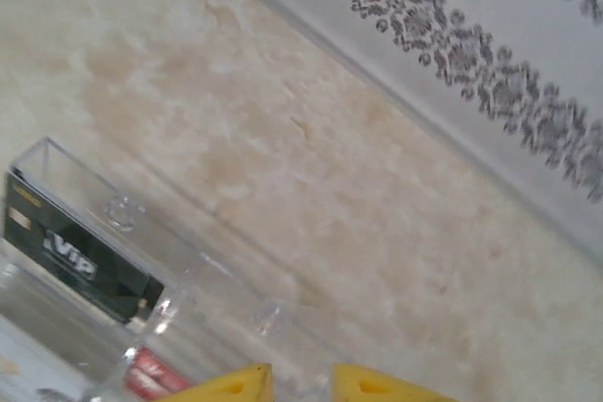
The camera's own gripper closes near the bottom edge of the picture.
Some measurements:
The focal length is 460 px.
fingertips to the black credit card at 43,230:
0.19 m
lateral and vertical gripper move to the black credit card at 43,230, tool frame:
0.13 m left, 0.04 m down
